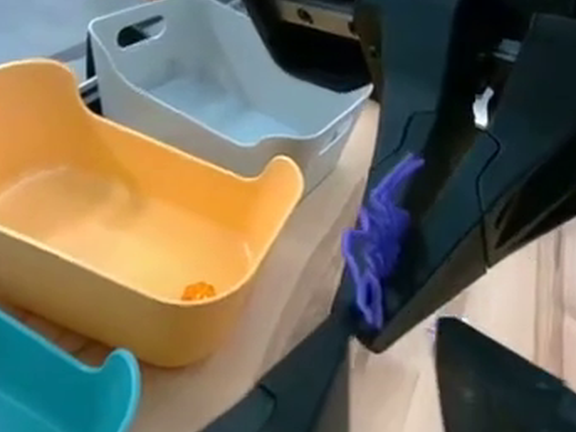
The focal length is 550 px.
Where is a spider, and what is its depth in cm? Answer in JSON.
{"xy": [380, 249], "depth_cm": 11.6}
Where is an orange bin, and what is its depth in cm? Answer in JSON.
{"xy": [56, 190], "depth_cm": 37.3}
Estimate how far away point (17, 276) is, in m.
0.273
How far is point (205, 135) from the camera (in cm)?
38.6
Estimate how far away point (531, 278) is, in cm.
46.2
